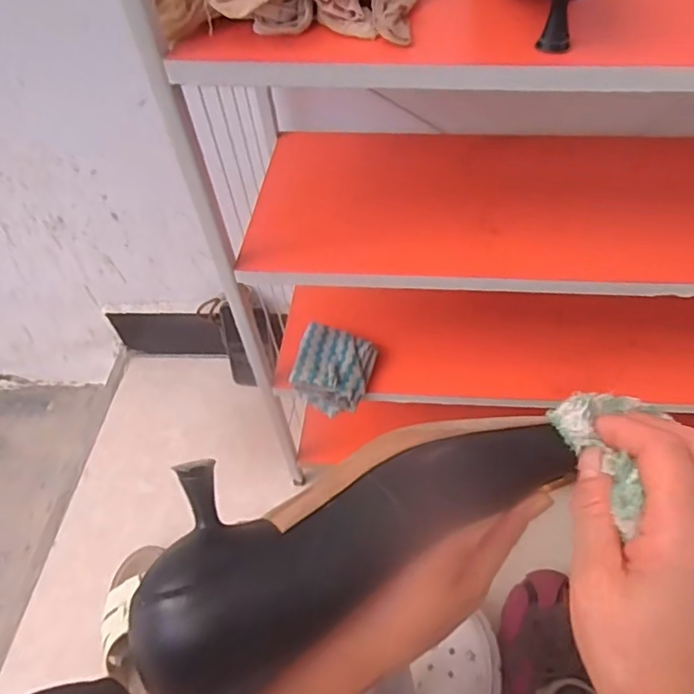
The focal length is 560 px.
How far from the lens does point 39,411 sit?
1.184 metres

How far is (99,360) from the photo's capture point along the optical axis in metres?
1.118

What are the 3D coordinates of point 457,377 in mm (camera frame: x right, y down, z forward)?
(142, 38, 711)

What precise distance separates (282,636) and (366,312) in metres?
0.482

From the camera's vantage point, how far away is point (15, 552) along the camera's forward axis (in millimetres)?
1002

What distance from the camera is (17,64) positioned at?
66.9cm

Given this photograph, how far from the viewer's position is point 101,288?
0.933 metres

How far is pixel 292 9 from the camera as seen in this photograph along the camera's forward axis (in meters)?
0.374

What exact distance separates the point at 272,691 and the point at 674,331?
23.98 inches

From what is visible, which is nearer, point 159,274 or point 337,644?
point 337,644

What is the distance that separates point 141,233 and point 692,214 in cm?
72.7

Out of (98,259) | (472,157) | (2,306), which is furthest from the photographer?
(2,306)

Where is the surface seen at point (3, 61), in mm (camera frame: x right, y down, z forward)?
(-403, -337, 665)

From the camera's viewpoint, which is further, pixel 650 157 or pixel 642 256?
pixel 650 157

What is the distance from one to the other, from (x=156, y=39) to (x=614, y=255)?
426 millimetres

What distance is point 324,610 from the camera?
9.56 inches

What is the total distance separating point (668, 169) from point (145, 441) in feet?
2.758

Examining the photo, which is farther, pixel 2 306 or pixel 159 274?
pixel 2 306

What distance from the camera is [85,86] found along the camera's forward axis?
0.708 metres

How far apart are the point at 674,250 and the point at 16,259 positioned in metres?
0.928

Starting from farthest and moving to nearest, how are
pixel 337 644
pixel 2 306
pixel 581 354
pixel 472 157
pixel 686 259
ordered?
1. pixel 2 306
2. pixel 581 354
3. pixel 472 157
4. pixel 686 259
5. pixel 337 644

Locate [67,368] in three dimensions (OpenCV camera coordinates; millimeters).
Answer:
(-532, 39, 1110)

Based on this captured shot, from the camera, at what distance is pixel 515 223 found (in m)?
0.536
